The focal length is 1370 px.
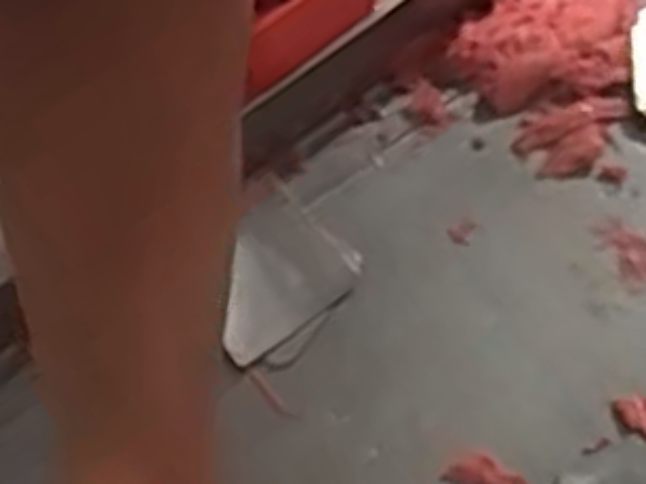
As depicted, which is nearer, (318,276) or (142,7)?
(142,7)

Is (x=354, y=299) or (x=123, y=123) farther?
(x=354, y=299)

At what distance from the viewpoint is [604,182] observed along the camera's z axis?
2.547 ft

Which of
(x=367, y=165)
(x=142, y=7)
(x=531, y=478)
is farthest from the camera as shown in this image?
(x=367, y=165)

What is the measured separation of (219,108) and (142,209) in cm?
4.1

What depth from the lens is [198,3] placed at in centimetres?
40.5

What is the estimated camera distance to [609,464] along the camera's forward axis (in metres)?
0.697

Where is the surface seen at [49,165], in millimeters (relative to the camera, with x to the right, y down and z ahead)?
(-86, -24, 428)

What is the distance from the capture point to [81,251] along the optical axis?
428 millimetres

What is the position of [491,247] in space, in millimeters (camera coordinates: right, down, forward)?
(93, 3, 754)

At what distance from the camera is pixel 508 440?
70.1 cm

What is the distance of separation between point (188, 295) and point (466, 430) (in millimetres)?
310

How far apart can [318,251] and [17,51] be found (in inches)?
13.18

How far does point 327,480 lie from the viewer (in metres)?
0.682

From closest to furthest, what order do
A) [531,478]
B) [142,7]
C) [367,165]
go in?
[142,7] < [531,478] < [367,165]

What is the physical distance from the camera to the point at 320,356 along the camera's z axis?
2.332 feet

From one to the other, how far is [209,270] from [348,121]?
37.8 cm

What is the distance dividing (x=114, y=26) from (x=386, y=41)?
430 millimetres

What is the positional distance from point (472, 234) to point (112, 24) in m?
0.379

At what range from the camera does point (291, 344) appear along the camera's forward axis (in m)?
0.712

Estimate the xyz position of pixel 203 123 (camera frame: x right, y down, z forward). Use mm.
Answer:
(-36, -36, 413)

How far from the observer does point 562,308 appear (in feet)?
2.425

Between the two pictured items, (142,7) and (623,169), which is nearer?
(142,7)
